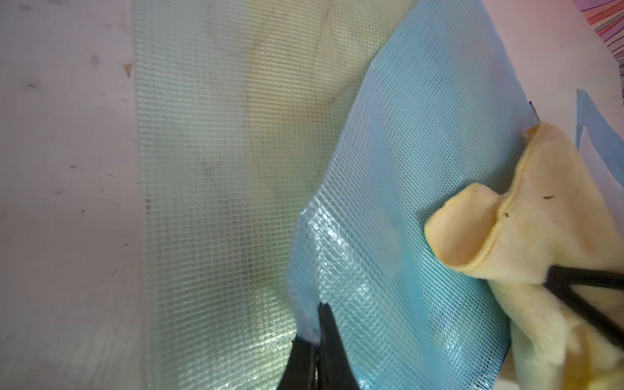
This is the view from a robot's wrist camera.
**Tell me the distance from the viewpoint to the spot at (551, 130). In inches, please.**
7.5 inches

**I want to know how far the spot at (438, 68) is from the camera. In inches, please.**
7.2 inches

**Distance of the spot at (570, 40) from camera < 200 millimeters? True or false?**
false

